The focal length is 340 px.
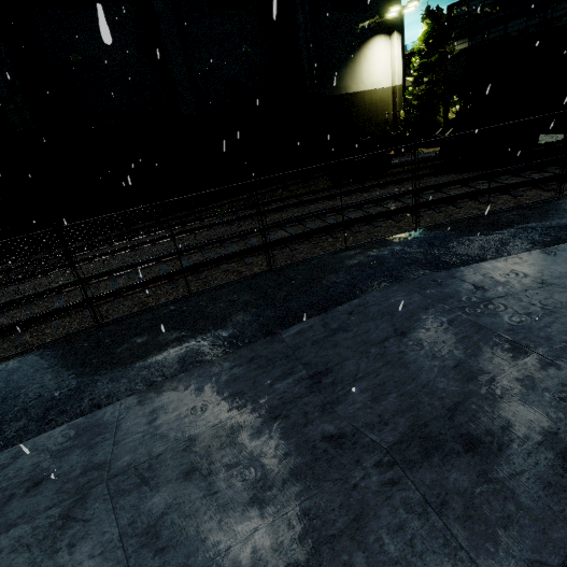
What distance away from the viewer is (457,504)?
2.53 meters

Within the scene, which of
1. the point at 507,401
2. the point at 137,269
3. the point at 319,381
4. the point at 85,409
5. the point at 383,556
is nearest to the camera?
the point at 383,556

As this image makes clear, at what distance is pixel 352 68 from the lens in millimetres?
27613

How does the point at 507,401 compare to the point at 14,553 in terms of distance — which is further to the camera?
the point at 507,401

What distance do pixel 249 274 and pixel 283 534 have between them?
6.16 metres

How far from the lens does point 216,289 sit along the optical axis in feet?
25.4

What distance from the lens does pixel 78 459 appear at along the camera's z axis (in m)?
3.44

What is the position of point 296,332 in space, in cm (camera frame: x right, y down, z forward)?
(18, 74, 511)

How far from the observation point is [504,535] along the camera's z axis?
2.31m

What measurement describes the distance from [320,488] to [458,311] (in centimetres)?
329

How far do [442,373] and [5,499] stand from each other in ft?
15.1

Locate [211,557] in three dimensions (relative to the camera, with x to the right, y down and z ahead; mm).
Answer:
(-525, 1989, 2402)

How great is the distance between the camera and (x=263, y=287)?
7393mm

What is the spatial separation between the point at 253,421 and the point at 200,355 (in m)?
2.06

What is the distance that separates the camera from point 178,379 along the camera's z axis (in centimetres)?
450

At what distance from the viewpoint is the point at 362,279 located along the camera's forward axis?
7.04 metres

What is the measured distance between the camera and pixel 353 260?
796cm

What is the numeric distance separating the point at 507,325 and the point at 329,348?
2.20m

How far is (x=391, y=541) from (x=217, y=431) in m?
1.85

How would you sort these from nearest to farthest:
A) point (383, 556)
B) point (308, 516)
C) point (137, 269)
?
point (383, 556), point (308, 516), point (137, 269)

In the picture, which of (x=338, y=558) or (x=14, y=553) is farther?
(x=14, y=553)

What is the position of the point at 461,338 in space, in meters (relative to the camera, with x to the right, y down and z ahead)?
(2.17, 0.69, 4.36)

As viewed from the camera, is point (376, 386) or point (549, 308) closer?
point (376, 386)
